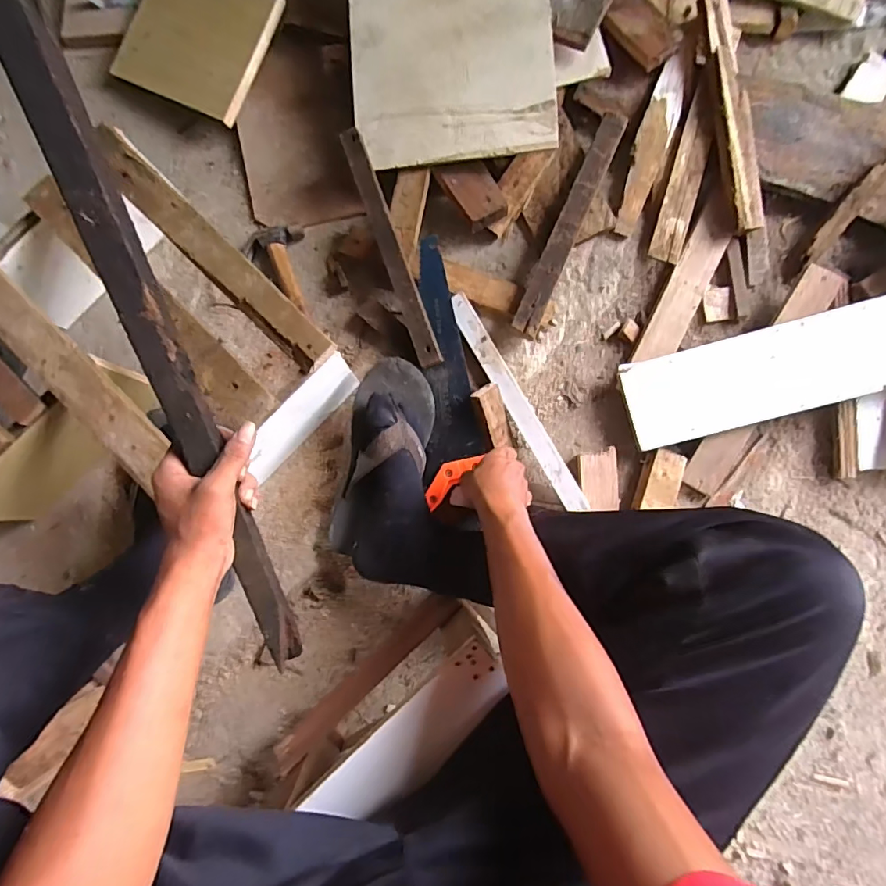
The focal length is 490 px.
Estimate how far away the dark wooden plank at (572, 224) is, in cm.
67.5
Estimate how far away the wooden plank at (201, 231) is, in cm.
55.0
